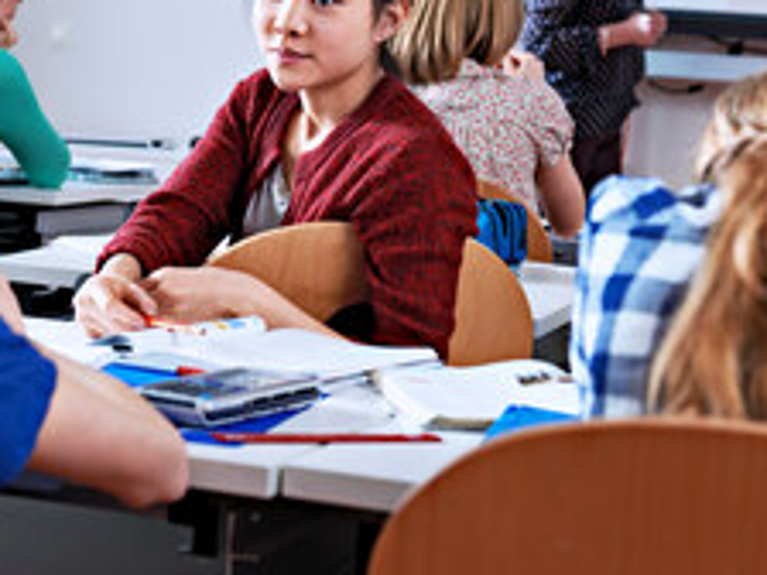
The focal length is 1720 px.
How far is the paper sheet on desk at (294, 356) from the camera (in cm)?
197.2
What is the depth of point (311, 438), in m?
1.562
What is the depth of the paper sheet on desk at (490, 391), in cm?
180.4
